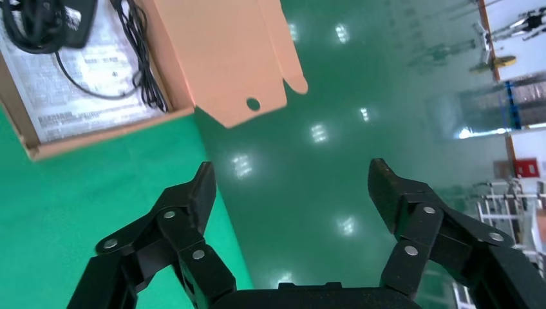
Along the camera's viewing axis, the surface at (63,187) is 12 in out.
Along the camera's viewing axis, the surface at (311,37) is 27 in out.
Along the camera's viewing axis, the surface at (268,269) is 20 in out.
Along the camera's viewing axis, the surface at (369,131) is 33 in out.
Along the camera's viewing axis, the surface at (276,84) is 19 in out.
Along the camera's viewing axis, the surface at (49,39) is 12 in out.
